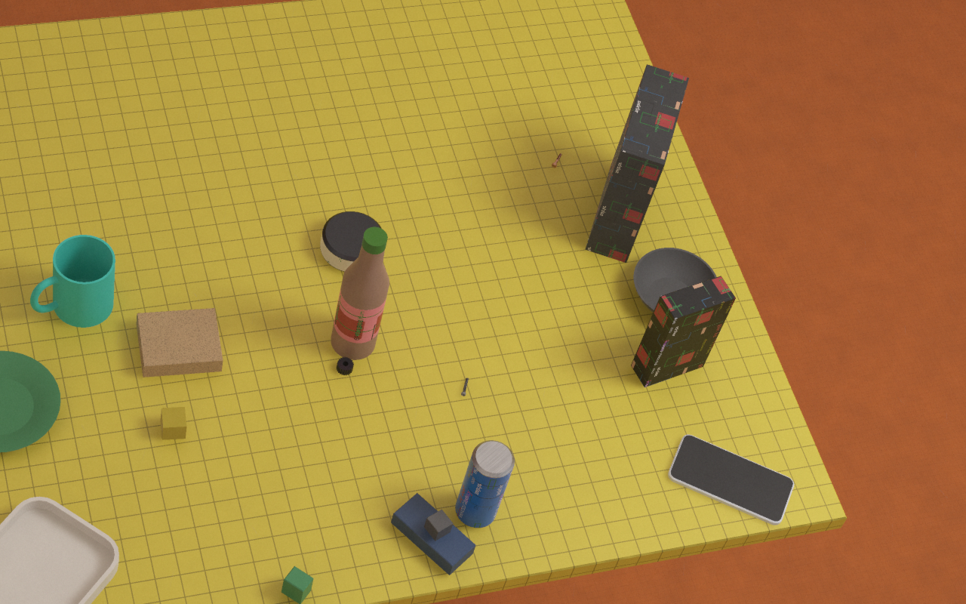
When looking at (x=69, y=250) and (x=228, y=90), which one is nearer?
(x=69, y=250)

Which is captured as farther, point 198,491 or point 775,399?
point 775,399

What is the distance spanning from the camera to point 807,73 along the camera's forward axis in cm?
426.0

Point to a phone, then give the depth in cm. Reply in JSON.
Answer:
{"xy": [731, 479], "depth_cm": 260.4}

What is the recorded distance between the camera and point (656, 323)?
102.05 inches

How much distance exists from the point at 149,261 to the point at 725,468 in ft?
2.671

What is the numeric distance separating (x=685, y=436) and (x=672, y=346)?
123 millimetres

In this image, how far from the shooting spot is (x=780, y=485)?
2.613 meters

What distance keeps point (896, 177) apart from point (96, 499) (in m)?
2.215

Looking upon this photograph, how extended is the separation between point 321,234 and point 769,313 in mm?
1401

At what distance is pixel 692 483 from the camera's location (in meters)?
2.590

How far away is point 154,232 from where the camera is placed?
105.64 inches

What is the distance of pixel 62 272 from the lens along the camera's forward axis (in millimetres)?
2576

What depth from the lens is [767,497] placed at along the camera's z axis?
259.7cm

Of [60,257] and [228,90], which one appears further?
[228,90]

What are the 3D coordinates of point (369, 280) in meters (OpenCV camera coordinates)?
(-0.143, -0.027, 2.493)

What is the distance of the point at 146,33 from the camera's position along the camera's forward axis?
288.6 cm

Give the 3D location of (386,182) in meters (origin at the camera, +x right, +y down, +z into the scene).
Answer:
(-0.137, -0.169, 2.803)
